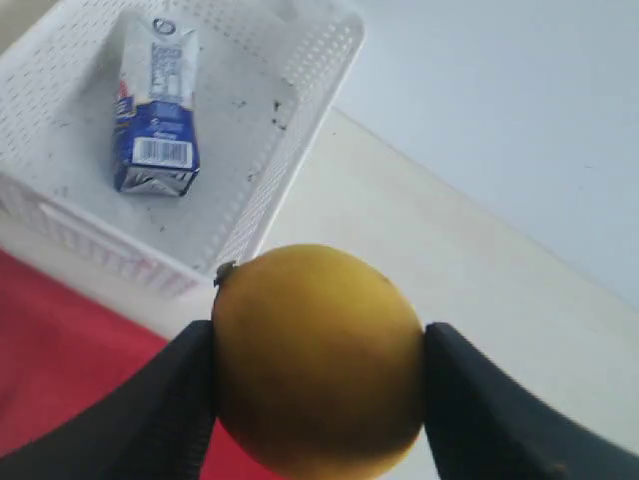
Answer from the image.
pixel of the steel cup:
no steel cup in view
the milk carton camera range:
29.1cm
